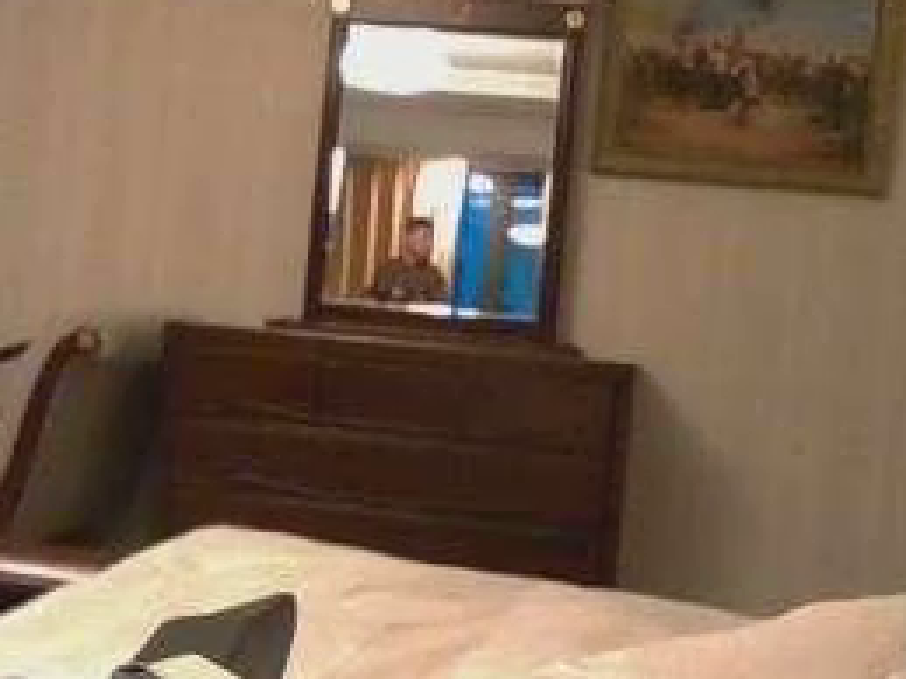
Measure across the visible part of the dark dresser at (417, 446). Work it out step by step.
Physical size: about 110.6 cm
Edges: (161, 416), (623, 471)
Apparent size = sqrt((623 - 161)^2 + (471 - 416)^2) = 465 px
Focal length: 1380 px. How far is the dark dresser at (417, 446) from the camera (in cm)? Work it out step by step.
Distance = focal length * physical size / apparent size = 1380 * 110.6 / 465 = 328.2 cm
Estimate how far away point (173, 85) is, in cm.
376.4
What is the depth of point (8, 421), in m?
3.112
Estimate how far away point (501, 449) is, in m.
3.215
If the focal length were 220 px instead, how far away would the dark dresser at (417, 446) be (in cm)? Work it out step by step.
Distance = focal length * physical size / apparent size = 220 * 110.6 / 465 = 52.3 cm
